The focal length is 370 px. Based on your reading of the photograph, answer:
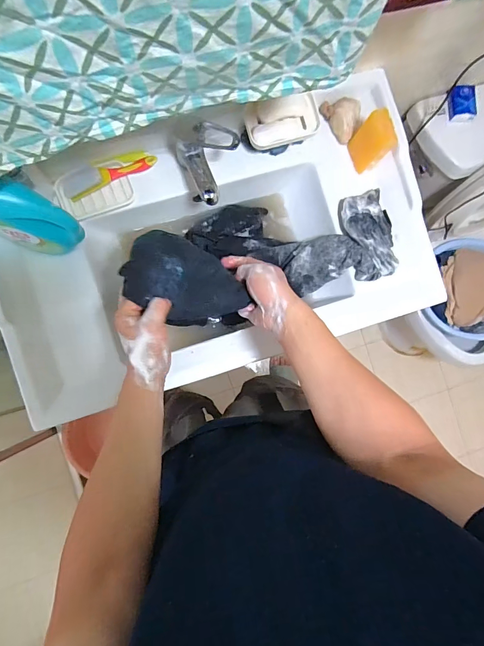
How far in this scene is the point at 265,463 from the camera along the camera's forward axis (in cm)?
39.4

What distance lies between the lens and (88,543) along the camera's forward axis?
36.0cm

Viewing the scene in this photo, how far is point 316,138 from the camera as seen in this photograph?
74.8cm

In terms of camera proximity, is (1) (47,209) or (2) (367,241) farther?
(2) (367,241)

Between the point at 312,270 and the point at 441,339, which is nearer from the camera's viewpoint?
the point at 312,270

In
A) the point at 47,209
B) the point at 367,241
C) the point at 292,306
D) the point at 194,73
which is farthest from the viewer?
the point at 367,241

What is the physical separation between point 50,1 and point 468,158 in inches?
36.51

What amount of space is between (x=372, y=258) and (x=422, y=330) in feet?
2.082

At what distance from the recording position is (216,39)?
34.1 centimetres

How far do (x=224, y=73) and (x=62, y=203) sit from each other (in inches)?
17.02

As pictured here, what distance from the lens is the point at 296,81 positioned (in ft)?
1.379

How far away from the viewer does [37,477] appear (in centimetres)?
162.9

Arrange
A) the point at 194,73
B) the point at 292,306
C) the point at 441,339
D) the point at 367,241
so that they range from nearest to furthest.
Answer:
the point at 194,73, the point at 292,306, the point at 367,241, the point at 441,339

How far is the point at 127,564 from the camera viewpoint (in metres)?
0.351

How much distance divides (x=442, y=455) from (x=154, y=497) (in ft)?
1.030

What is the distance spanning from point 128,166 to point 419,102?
69.0 cm

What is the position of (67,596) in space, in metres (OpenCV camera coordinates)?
(-0.159, 0.249, 0.319)

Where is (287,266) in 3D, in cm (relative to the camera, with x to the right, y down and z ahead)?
(9.2, -11.1, 74.3)

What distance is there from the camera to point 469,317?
1192 millimetres

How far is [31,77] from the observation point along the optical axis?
0.329m

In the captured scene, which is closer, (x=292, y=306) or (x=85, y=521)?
(x=85, y=521)

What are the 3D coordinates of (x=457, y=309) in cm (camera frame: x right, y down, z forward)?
(69.5, -3.9, 118.0)

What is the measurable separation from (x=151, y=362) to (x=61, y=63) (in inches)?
12.30
